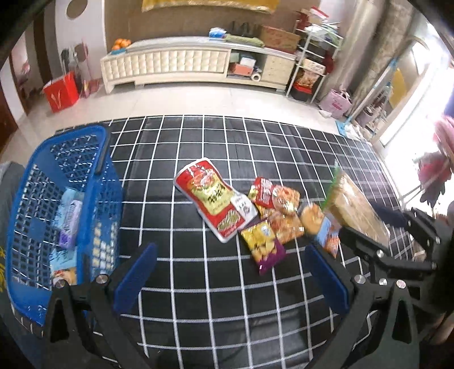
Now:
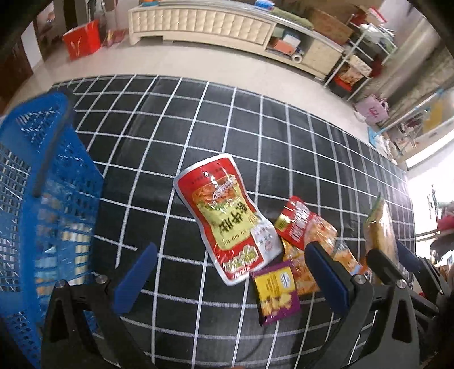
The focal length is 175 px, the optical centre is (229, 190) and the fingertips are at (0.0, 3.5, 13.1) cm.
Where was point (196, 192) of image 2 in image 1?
[189, 182]
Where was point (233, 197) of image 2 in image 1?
[214, 181]
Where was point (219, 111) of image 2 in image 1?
[197, 133]
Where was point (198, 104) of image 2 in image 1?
[179, 131]
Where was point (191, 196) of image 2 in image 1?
[186, 186]
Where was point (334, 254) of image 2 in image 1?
[302, 210]
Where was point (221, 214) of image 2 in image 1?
[208, 192]
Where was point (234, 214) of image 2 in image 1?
[216, 191]
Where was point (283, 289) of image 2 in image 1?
[266, 237]
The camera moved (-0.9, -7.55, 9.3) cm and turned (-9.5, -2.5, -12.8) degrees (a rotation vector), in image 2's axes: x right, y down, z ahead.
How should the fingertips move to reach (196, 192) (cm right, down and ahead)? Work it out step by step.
In image 1: (189, 182)
Lens distortion: small
Without the rotation = (189, 182) rotated by (9.5, 2.5, 12.8) degrees = (202, 145)
Disparity in y = 145 − 192 = -47 px
Pixels from centre = 145 − 190 = -45 px
Depth = (focal length × move down − pixels from centre × move ahead) / disparity = (175 × (-7.55) − (-45) × 9.3) / (-47) = (-1321.25 − (-418.5)) / (-47) = -902.75 / (-47) = 19.2 cm
Right of the camera = (x − centre x) × depth / focal length = (196 − 229) × 19.2 / 175 = -3.6 cm
Down from the camera = (y − centre y) × depth / focal length = (192 − 190) × 19.2 / 175 = 0.2 cm
Offset = (right, down, depth) − fingertips = (-3.6, 0.2, 19.2) − (0.0, 3.5, 13.1) = (-3.6, -3.3, 6.1) cm
Between the fingers? no
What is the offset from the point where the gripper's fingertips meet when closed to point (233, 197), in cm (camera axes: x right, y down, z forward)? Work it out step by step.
In image 1: (214, 181)
Lens distortion: small
Without the rotation = (214, 181) rotated by (9.5, 2.5, 12.8) degrees = (227, 149)
Disparity in y = 149 − 197 = -48 px
Pixels from centre = 149 − 190 = -41 px
Depth = (focal length × move down − pixels from centre × move ahead) / disparity = (175 × (-7.55) − (-41) × 9.3) / (-48) = (-1321.25 − (-381.3)) / (-48) = -939.95 / (-48) = 19.6 cm
Right of the camera = (x − centre x) × depth / focal length = (233 − 229) × 19.6 / 175 = 0.4 cm
Down from the camera = (y − centre y) × depth / focal length = (197 − 190) × 19.6 / 175 = 0.8 cm
Offset = (right, down, depth) − fingertips = (0.4, 0.8, 19.6) − (0.0, 3.5, 13.1) = (0.4, -2.7, 6.5) cm
Between the fingers? no
